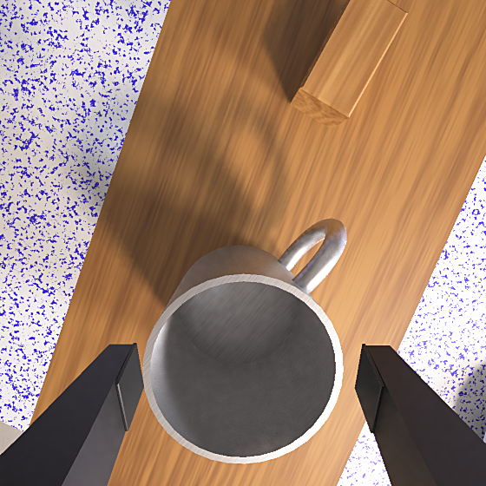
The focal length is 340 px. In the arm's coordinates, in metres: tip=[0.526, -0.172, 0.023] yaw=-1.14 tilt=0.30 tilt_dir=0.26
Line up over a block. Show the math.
Block: pixel (348, 60)
Going straight down, the gripper lands at: (239, 277)
Offset right in the picture ≈ 0.056 m
Offset up in the picture ≈ 0.123 m
Picture right, in the arm's axes = (cos(yaw), sin(yaw)) = (cos(-1.14), sin(-1.14)) = (0.418, -0.909)
Picture up, in the arm's axes = (-sin(yaw), cos(yaw)) = (0.909, 0.418)
Move = offset right × picture right + offset up × picture up = 0.056 × (0.418, -0.909) + 0.123 × (0.909, 0.418) = (0.135, 0.001) m
New position = tip + move = (0.526, -0.172) + (0.135, 0.001) = (0.661, -0.171) m
Distance to move = √(0.135² + 0.001²) = 0.135 m
Lined up before moving (within 0.02 m)? 0.135 ≥ 0.02, so no
